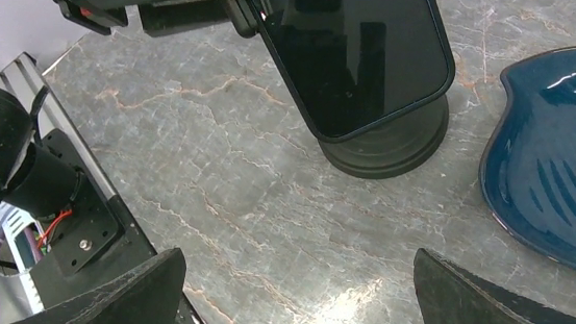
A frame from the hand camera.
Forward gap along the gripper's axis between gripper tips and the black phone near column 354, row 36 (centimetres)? 9.2
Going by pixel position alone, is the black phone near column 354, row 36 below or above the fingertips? above
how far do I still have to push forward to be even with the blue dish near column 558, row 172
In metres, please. 0.114
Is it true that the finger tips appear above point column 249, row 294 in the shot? yes
